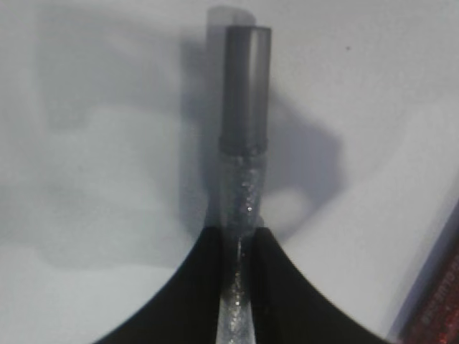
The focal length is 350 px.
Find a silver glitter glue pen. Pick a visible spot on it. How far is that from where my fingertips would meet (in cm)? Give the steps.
Where the fingertips would meet: at (237, 264), depth ≈ 12.0 cm
Silver glitter glue pen: at (242, 139), depth ≈ 10.1 cm
Ahead = object depth - fingertip depth = 10.1 - 12.0 = -1.9 cm
Right of the fingertips ≈ 0.1 cm
Down from the fingertips ≈ -4.1 cm
Straight-line distance = √(ahead² + right² + down²) = √((-1.9)² + 0.1² + (-4.1)²) = 4.5 cm
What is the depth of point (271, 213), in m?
0.12
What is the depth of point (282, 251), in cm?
10.0
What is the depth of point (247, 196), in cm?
10.8
